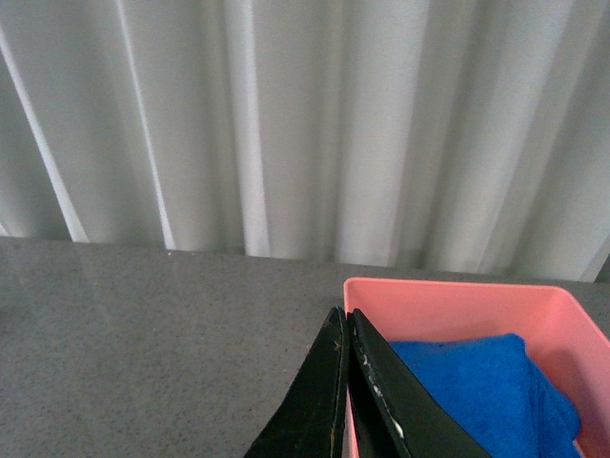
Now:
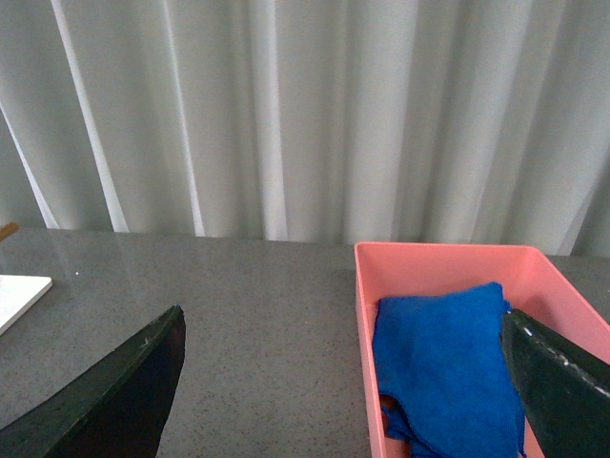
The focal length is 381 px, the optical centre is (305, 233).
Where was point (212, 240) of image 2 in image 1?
[182, 255]
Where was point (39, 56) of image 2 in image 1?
out of view
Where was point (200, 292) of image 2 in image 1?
[162, 325]
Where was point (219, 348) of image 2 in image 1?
[176, 407]
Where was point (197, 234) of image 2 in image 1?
[167, 246]
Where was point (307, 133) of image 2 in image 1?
[292, 134]
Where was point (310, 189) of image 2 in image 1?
[296, 199]
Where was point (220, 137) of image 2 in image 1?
[189, 137]
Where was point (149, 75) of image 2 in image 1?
[101, 61]
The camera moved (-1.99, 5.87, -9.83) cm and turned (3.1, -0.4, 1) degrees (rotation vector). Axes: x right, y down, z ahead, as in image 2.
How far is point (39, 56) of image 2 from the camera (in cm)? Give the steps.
Match in image 1: out of view, so can't triangulate
Estimated depth ≈ 61.2 cm
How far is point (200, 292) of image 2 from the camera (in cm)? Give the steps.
Match in image 1: (162, 325)
Lens distortion: small
Without the rotation = (162, 325) rotated by (-3.1, 0.4, -1) degrees = (165, 349)
Parallax in y = 349 - 292 = 57 px
Pixels from centre = 349 - 233 = 116 px
Depth = (focal length * move down - pixels from centre * move ahead) / parallax = (381 * 5.87 - 116 * (-9.83)) / 57 = (2236.47 - (-1140.28)) / 57 = 3376.75 / 57 = 59.2 cm
